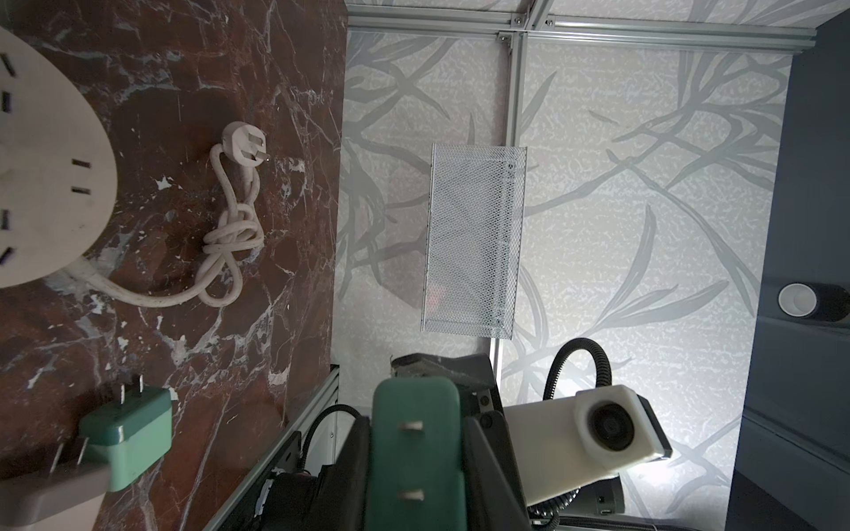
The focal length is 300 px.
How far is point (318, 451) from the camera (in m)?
0.605
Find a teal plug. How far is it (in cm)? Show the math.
Pixel: (125, 428)
Edges: (106, 404), (156, 460)
Span in the image = √((156 - 106)² + (460 - 404)²) = 75 px
True span ≈ 5.0 cm
Depth = focal length × true span / span in the image = 300 × 5.0 / 75 = 20.0 cm
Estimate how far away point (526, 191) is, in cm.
67.0
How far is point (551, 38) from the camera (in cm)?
63.6
